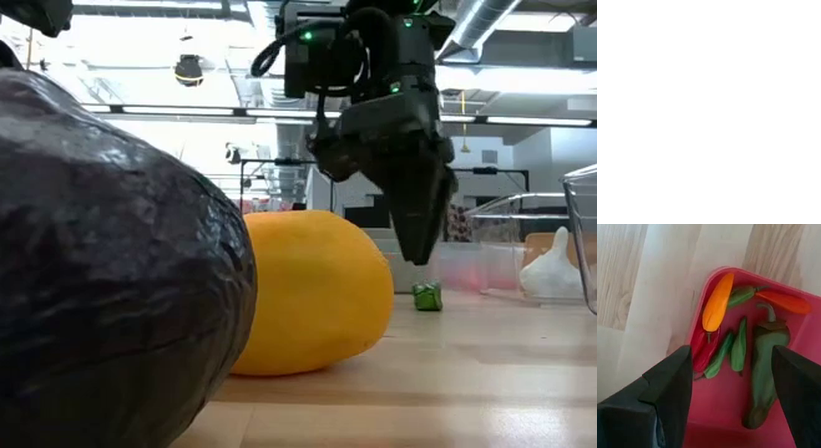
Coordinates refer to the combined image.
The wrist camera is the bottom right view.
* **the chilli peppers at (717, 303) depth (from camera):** 207 mm.
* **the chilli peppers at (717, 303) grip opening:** 17 mm.
